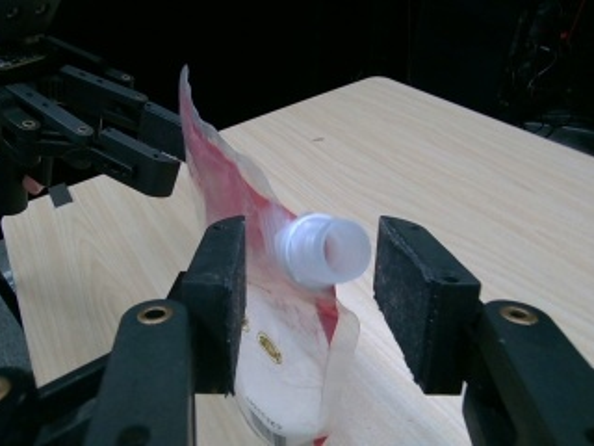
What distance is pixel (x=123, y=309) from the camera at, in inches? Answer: In camera coordinates, pixel (x=123, y=309) has a depth of 13.1 in.
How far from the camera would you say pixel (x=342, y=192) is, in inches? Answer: In camera coordinates, pixel (x=342, y=192) has a depth of 17.5 in.
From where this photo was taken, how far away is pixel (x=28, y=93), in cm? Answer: Pixel (x=28, y=93) sits 20.1 cm from the camera.
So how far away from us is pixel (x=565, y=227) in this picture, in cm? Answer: Seen from the camera, pixel (x=565, y=227) lies at a depth of 39.3 cm.
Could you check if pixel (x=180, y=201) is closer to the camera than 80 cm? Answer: Yes
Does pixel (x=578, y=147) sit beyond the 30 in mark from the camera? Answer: Yes
